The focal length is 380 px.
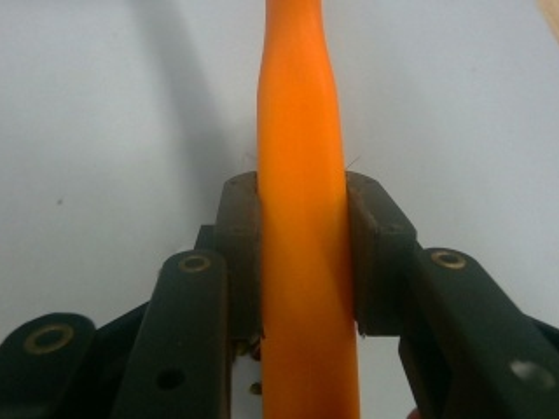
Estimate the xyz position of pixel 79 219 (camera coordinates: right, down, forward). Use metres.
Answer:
(-0.074, 0.004, 0.138)

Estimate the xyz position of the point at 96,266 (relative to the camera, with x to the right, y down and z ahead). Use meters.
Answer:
(-0.066, 0.021, 0.136)

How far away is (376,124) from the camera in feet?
0.61

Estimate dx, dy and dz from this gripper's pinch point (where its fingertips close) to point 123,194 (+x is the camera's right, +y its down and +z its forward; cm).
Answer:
(-6.7, -1.4, 3.3)

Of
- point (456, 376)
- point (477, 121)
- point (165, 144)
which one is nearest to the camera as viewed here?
point (456, 376)

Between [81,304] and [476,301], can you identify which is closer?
[476,301]

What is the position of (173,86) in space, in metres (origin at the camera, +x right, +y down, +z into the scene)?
(-0.046, -0.053, 0.163)

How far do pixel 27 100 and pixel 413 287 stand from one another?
6.09 inches

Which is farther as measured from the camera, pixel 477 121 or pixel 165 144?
pixel 477 121

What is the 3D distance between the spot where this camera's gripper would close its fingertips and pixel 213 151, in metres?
0.07

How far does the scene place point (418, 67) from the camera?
20.3cm

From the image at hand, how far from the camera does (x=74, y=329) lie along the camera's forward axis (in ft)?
0.20

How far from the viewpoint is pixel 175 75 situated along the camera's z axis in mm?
164

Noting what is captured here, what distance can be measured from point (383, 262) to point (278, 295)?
0.03 meters

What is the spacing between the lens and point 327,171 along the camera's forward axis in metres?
0.09

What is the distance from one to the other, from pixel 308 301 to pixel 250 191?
0.03m

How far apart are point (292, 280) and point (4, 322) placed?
0.10 metres

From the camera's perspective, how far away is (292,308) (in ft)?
0.28

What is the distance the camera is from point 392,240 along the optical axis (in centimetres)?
7.7

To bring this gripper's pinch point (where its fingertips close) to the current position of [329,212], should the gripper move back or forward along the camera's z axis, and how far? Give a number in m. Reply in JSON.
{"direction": "back", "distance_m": 0.022}

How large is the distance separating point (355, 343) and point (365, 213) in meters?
0.03

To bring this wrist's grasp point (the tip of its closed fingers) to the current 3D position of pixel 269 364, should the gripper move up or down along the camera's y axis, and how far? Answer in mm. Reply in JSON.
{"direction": "down", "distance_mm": 27}

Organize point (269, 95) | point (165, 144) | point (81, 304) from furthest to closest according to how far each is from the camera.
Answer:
point (165, 144)
point (81, 304)
point (269, 95)

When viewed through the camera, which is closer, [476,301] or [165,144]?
[476,301]

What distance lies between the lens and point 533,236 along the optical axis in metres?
0.19

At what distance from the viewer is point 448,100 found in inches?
7.97

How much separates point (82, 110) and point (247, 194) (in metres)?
0.10
